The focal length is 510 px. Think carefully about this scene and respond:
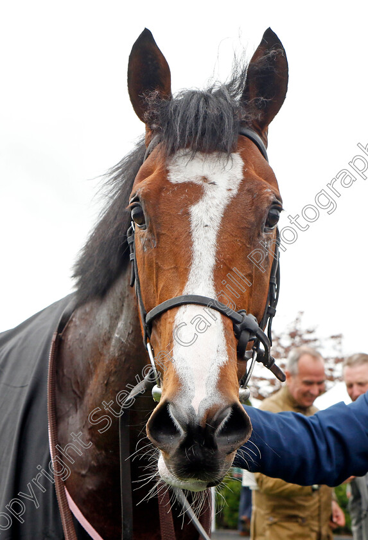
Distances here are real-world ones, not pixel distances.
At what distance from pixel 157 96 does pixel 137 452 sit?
73.4 inches

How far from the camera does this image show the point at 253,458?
254 cm

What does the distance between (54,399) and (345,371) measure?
12.0ft

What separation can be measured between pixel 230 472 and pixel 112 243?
4.36 feet

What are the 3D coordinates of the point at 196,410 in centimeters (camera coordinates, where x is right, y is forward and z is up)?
(4, 175, -49)

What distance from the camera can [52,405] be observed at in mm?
2686

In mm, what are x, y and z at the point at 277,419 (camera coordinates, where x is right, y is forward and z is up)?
(492, 2682, -789)

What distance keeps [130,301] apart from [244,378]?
71 centimetres

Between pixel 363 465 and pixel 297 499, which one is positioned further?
pixel 297 499

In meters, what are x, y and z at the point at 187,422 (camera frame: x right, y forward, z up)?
(0.01, 1.76, -0.53)

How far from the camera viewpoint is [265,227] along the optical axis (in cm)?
242

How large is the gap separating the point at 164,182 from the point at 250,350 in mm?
867

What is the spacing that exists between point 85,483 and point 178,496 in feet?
1.55

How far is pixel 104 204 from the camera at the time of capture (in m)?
3.04

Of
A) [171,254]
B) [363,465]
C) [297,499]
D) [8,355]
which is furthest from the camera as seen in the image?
[297,499]

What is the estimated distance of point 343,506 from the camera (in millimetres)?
13625

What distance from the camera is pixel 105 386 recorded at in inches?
101

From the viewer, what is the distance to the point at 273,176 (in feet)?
8.50

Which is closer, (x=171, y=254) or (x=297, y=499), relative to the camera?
(x=171, y=254)

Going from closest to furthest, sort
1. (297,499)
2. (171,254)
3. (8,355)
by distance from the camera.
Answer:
(171,254) < (8,355) < (297,499)

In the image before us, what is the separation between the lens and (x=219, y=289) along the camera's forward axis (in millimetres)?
2045

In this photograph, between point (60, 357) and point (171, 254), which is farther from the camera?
point (60, 357)

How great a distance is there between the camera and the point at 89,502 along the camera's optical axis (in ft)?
8.31
